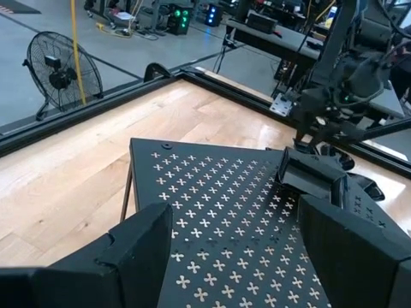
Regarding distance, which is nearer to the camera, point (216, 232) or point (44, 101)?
point (216, 232)

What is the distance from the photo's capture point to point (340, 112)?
0.550 metres

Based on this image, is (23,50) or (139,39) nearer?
(23,50)

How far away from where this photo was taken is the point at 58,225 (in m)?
0.327

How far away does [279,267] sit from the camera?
175 millimetres

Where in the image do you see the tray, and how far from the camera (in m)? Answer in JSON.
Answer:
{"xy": [222, 197], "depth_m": 0.217}

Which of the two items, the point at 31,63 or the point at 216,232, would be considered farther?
the point at 31,63

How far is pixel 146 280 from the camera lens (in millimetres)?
76

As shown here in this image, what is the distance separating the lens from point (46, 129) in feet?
1.477

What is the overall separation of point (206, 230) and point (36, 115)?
2.133 m

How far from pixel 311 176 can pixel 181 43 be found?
489.3 cm

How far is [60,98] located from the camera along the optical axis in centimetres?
184.2

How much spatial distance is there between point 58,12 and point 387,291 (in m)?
5.163

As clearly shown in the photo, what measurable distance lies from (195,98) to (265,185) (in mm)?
536

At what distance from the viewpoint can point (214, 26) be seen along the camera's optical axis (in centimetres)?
561.5

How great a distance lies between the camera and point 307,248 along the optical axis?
0.316 feet

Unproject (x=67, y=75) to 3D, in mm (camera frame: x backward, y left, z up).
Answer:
(-1718, 856, 485)

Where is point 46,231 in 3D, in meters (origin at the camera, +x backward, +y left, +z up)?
(-0.315, 0.182, -0.089)
